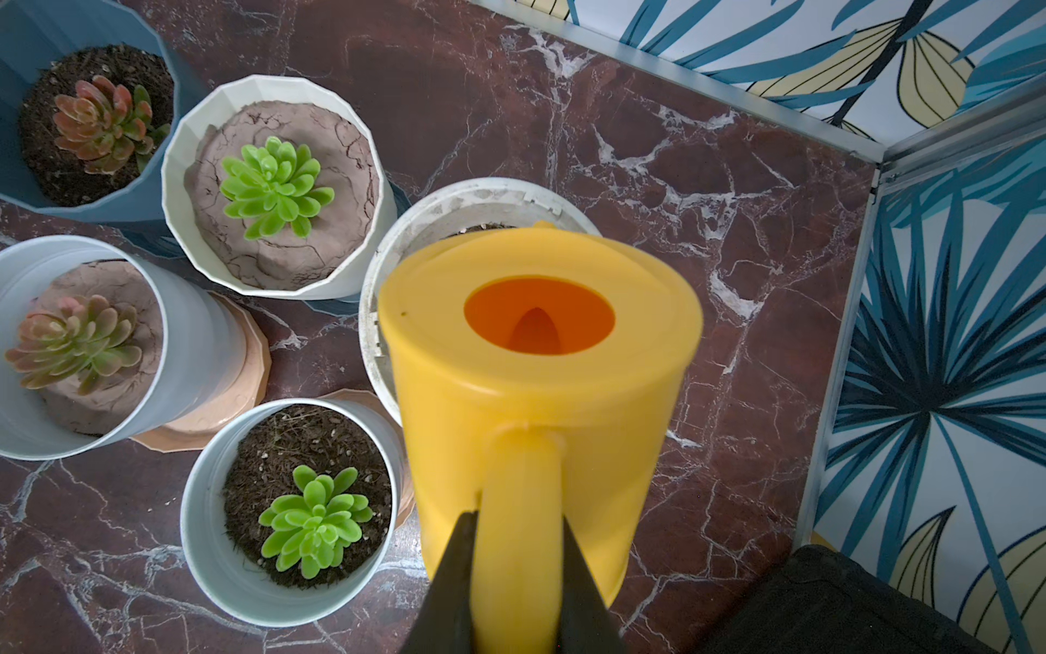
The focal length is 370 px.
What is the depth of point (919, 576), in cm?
33.3
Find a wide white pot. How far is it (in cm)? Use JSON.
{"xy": [252, 89], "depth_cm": 24.5}
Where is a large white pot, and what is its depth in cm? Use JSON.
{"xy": [234, 580], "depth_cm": 23.9}
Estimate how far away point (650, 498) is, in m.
0.38
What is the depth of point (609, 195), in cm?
38.8
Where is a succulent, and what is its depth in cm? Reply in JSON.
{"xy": [270, 192], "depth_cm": 23.2}
